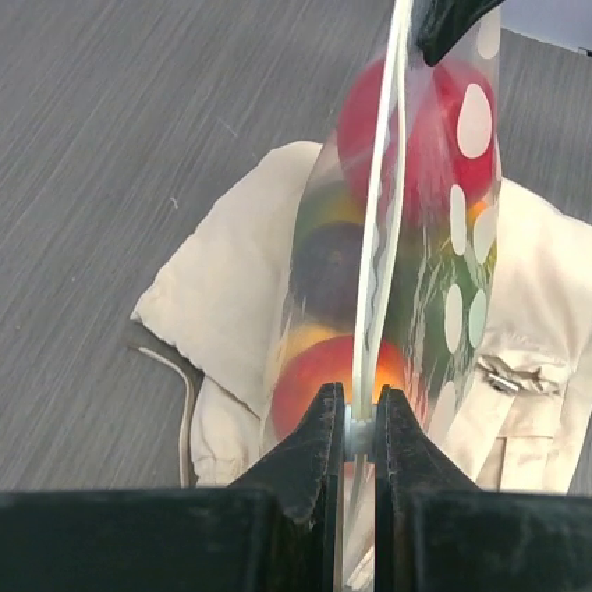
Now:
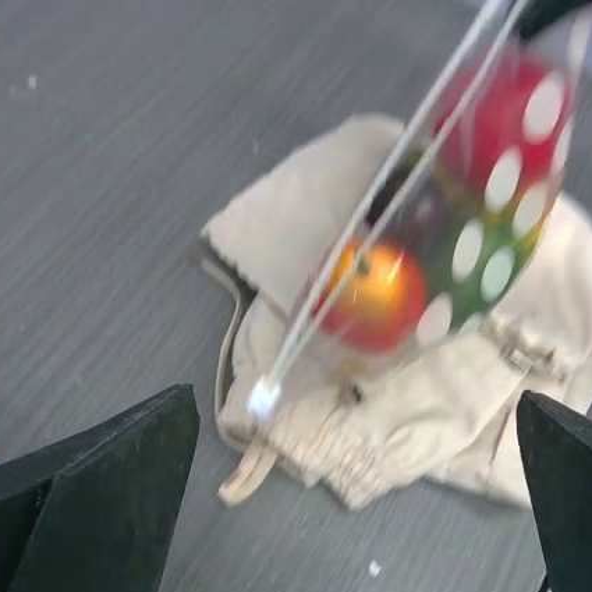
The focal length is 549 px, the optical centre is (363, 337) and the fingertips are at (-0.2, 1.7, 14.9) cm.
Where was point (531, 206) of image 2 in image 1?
[485, 226]
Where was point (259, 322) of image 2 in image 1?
[212, 407]
